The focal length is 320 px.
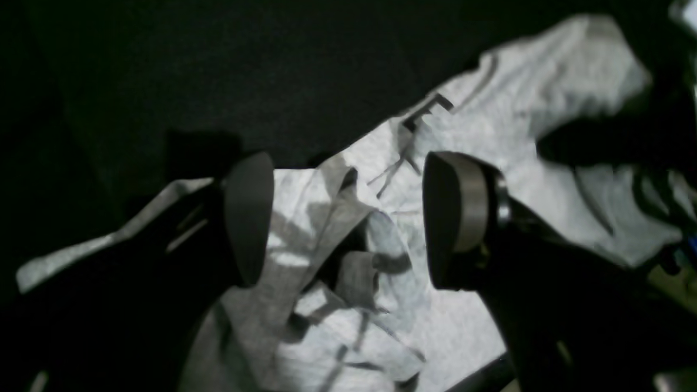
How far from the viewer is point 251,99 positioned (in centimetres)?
21.3

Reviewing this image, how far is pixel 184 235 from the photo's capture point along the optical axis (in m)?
0.068

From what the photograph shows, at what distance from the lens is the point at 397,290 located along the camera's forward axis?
0.190 metres

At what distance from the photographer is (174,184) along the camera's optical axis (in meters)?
0.193

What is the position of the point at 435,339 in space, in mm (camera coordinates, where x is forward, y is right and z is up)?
(213, 59, -97)

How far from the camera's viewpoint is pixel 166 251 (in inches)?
2.49

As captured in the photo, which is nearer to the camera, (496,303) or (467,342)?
(496,303)

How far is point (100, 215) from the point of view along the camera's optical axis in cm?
18.8

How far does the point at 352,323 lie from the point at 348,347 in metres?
0.016

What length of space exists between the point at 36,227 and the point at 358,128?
0.199 metres

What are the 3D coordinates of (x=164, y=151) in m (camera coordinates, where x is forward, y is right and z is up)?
(0.199, -0.113, 0.027)

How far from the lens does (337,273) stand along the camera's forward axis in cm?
19.9

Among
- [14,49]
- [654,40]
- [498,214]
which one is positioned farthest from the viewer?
[654,40]

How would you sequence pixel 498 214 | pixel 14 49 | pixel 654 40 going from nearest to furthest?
pixel 498 214
pixel 14 49
pixel 654 40

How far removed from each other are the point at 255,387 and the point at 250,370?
0.039ft

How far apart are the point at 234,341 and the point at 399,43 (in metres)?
0.229

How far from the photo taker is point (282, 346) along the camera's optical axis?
183 millimetres

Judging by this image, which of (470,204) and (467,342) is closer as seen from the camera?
(470,204)

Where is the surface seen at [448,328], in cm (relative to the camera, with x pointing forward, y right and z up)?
(21.6, 6.9, -9.1)

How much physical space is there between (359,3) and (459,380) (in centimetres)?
27.8

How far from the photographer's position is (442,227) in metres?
0.086

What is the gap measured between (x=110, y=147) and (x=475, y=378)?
281mm

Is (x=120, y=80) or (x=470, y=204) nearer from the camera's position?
(x=470, y=204)
